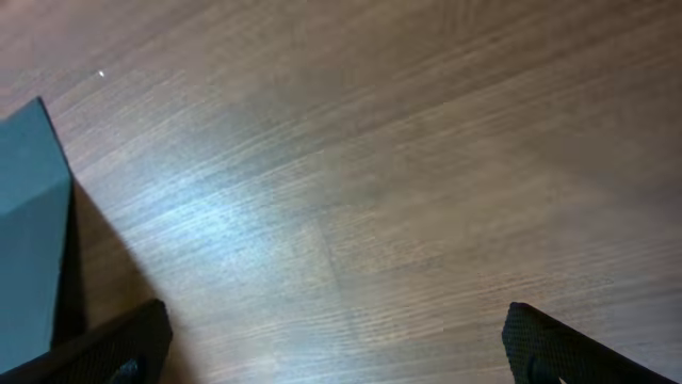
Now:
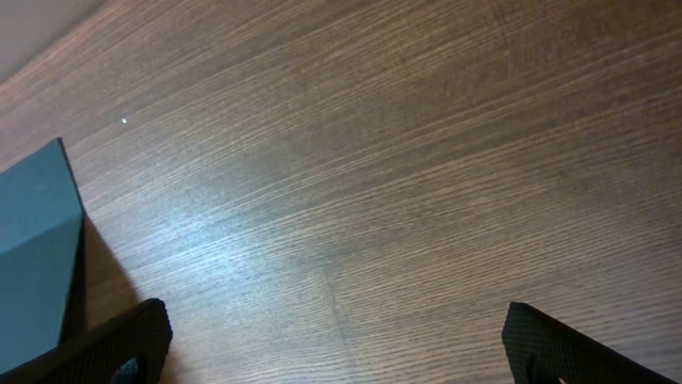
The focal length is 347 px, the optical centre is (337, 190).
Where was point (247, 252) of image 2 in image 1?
[239, 207]
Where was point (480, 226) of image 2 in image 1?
[481, 170]
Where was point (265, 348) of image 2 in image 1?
[262, 303]
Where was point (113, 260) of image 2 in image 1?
[103, 222]
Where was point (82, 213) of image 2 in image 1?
[70, 176]
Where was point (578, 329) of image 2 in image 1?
[581, 272]
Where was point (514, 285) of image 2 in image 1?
[516, 230]
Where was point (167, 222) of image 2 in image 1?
[155, 180]
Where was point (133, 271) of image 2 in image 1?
[125, 232]
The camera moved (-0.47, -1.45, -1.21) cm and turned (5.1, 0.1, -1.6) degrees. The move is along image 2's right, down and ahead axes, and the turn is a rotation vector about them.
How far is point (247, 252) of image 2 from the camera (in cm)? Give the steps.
Same point in image 1: (239, 207)
Lens distortion: small
Corrected for the turn = (239, 207) rotated by (-5.1, -0.1, 1.6) degrees = (237, 235)
Shift in y = 235 - 252 = -17 px
Pixels from centre = 235 - 190 = 45 px
Depth = (focal length * move down - pixels from centre * move ahead) / shift = (347 * (-1.45) - 45 * (-1.21)) / (-17) = (-503.15 - (-54.45)) / (-17) = -448.7 / (-17) = 26.4 cm
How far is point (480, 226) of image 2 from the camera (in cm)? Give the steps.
Same point in image 1: (481, 170)
Lens distortion: small
Corrected for the turn = (481, 170) rotated by (-5.1, -0.1, 1.6) degrees = (480, 205)
Shift in y = 205 - 226 = -21 px
Pixels from centre = 205 - 190 = 15 px
Depth = (focal length * move down - pixels from centre * move ahead) / shift = (347 * (-1.45) - 15 * (-1.21)) / (-21) = (-503.15 - (-18.15)) / (-21) = -485 / (-21) = 23.1 cm
